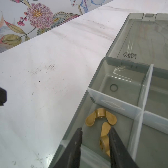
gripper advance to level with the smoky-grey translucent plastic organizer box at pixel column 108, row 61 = 0.096 meters
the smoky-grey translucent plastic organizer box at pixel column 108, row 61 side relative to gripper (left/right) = Right
